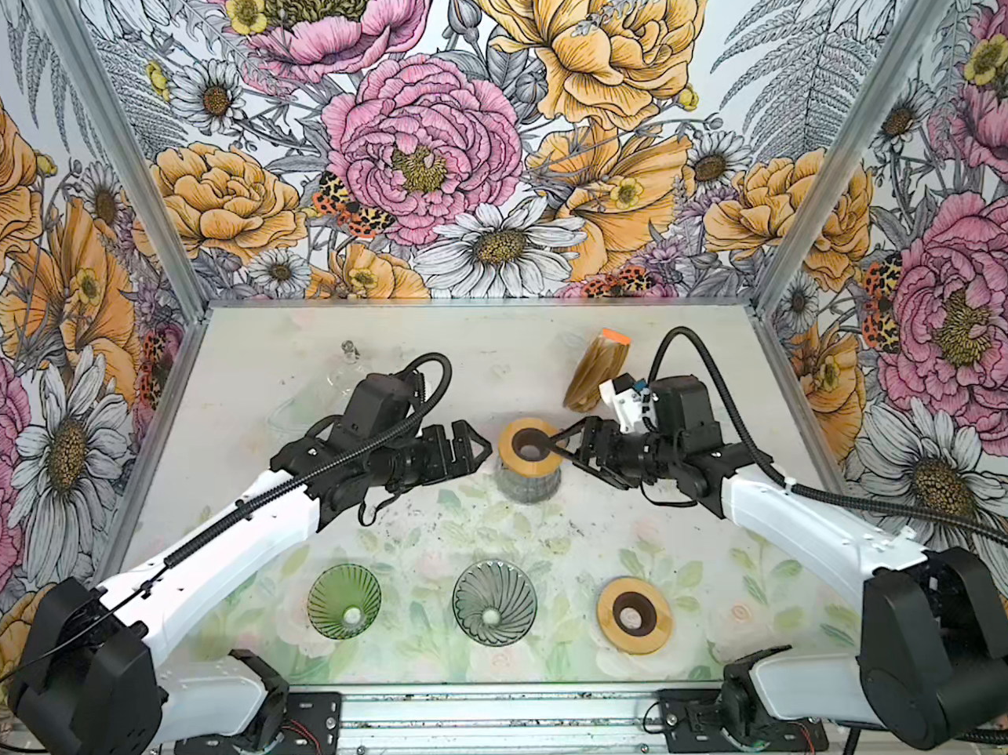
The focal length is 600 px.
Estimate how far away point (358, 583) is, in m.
0.82
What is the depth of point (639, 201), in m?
1.11
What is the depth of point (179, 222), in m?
1.13
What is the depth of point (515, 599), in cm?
80.6
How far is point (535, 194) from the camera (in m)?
1.09
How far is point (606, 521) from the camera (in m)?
0.94
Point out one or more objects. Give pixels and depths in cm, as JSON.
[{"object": "grey glass dripper", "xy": [495, 603], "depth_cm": 83.0}, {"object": "green glass dripper", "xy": [345, 600], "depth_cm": 81.8}]
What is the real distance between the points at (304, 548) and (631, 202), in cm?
82.6
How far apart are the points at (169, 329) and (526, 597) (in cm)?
85.8
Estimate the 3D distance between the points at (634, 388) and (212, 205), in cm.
82.3
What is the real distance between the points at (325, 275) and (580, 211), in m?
0.53
